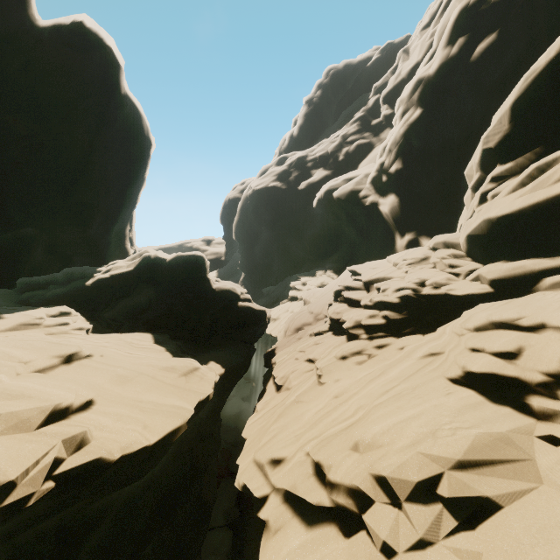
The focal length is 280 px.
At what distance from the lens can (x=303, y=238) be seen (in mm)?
48000

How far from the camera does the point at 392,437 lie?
18.9ft

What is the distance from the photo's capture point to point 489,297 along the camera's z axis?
9.88m

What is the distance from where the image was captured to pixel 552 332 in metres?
6.14

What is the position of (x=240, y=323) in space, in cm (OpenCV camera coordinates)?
(-241, 263, 1698)

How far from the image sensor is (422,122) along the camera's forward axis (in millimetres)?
28047

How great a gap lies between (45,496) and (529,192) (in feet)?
48.8

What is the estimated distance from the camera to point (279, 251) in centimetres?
5688

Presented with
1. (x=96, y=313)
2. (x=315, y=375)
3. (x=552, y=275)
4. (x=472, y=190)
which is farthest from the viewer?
(x=96, y=313)

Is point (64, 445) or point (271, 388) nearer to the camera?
point (64, 445)

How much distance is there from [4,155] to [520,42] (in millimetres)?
40941

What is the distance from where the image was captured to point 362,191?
34.5 m

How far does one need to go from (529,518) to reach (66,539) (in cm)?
872

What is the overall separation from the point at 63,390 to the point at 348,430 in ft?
21.4

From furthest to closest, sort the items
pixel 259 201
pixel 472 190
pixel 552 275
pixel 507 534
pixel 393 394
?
pixel 259 201 > pixel 472 190 > pixel 552 275 > pixel 393 394 > pixel 507 534

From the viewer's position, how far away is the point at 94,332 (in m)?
14.1

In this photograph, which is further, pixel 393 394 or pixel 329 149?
pixel 329 149

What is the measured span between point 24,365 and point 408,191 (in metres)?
32.5

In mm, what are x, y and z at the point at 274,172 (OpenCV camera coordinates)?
(-1244, -23447, 61250)

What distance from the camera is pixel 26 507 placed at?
13.4 ft

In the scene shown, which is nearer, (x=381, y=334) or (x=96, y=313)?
(x=381, y=334)

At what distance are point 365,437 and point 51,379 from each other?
7054 mm

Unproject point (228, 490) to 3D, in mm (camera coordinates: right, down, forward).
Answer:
(-3533, 14526, 19328)
